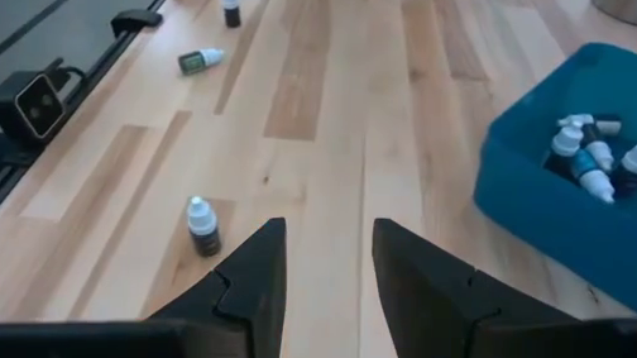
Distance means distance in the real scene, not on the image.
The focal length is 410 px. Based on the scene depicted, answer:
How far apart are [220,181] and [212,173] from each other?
0.036ft

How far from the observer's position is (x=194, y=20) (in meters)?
0.505

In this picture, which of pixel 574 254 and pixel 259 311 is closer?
pixel 259 311

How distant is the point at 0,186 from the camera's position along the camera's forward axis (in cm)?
31.0

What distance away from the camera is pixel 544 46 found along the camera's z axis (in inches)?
19.07

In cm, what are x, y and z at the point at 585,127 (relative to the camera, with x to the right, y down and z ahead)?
(22.5, -4.4, 36.0)

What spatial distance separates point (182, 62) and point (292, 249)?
244mm

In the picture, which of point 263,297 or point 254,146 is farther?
point 254,146

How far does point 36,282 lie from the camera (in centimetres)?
25.7

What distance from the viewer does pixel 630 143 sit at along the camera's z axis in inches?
14.73

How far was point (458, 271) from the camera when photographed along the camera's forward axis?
0.252 feet

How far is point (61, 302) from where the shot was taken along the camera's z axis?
0.250 meters

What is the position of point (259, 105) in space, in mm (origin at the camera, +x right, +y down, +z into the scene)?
(-57, -71, 392)

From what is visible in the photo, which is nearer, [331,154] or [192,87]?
[331,154]

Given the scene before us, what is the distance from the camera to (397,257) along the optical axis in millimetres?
88

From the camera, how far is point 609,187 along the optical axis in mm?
314

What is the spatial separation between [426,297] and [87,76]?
44.8 cm

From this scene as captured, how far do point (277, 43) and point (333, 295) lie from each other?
31.5 centimetres

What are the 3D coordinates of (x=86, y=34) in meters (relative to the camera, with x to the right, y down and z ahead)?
(-1.218, -0.756, 2.044)

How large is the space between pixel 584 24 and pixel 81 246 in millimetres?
603

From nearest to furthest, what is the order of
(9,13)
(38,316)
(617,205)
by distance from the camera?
1. (38,316)
2. (617,205)
3. (9,13)

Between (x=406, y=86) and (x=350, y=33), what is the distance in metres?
0.119

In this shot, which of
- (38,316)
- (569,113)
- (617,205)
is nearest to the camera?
(38,316)
